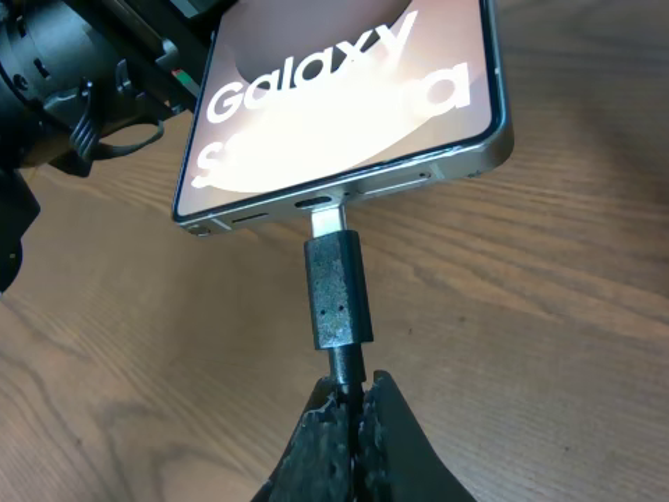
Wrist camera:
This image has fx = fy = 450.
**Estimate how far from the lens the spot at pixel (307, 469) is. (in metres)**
0.064

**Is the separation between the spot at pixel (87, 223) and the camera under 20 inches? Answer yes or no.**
No.

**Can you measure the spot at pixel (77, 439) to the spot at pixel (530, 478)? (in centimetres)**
42.8

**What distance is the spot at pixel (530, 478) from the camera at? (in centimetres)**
25.3

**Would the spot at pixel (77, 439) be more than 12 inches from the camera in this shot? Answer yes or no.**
Yes.

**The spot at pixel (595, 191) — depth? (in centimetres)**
30.0

